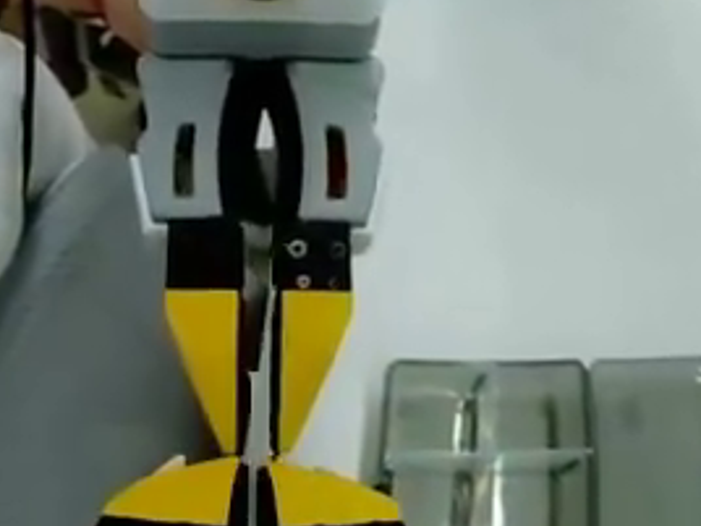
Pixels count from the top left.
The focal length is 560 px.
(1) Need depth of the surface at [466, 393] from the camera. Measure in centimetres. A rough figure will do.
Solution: about 33 cm
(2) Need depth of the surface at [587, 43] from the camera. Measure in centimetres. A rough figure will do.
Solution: about 51 cm
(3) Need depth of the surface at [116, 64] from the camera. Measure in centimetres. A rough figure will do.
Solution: about 109 cm
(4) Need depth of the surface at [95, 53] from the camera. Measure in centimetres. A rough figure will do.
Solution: about 110 cm
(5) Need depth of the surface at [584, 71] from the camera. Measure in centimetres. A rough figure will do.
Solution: about 49 cm
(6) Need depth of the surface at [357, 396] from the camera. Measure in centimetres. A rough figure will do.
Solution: about 33 cm
